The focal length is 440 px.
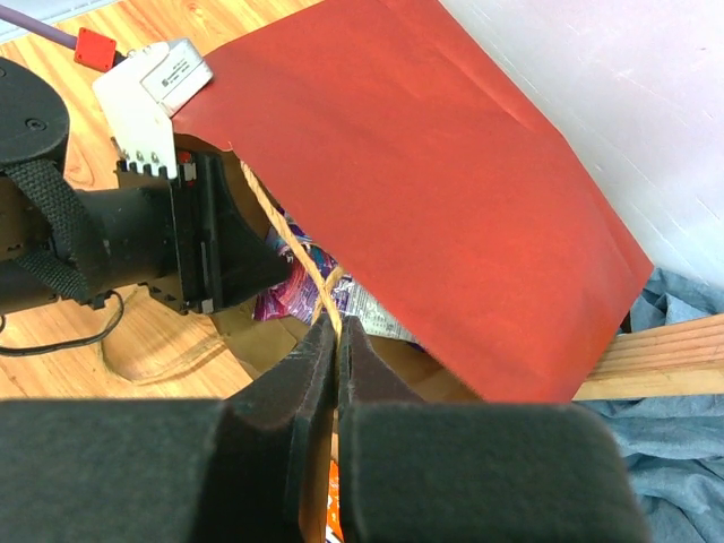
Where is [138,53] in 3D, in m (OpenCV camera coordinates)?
(-0.116, -0.113, 0.229)

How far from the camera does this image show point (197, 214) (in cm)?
25.5

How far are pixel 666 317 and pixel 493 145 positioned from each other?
0.19 meters

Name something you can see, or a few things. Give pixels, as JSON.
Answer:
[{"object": "purple packet", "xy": [292, 300]}]

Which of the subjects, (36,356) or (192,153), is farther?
(36,356)

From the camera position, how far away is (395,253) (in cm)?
25.4

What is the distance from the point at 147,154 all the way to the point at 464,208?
192 mm

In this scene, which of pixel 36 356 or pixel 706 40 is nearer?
pixel 706 40

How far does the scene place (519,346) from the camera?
0.823 ft

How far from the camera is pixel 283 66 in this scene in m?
0.29

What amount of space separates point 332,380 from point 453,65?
313 millimetres

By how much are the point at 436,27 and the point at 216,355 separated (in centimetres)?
31.4

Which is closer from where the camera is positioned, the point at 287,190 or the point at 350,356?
the point at 350,356

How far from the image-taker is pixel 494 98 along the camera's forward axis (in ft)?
1.09

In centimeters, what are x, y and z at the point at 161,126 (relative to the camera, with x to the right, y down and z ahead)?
(-10.7, -7.7, 23.7)

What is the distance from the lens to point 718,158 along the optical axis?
30.9 cm

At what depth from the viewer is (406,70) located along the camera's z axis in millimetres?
320

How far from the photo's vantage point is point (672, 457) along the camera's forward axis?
282mm
